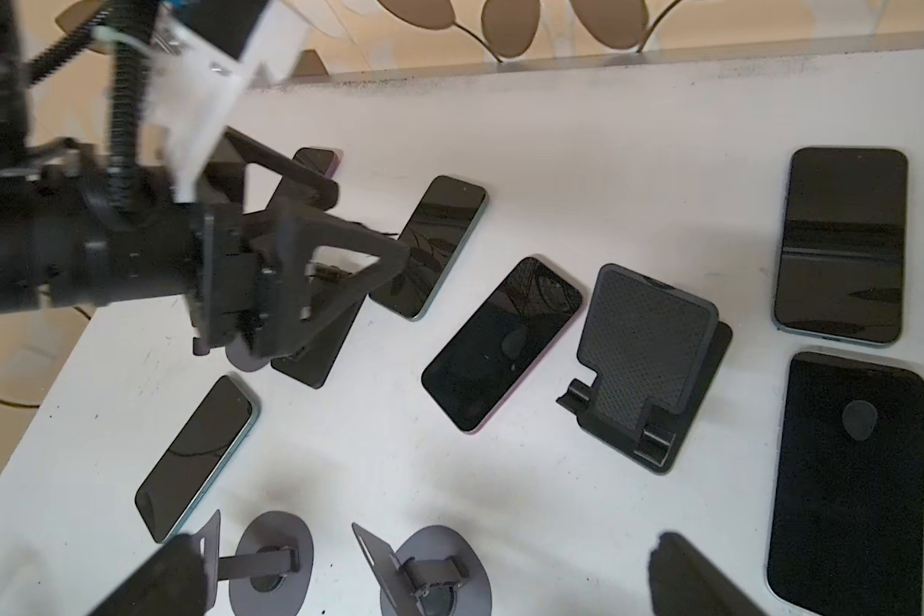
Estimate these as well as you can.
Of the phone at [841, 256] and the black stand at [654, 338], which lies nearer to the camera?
The black stand

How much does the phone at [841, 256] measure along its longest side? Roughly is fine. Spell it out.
Fifteen centimetres

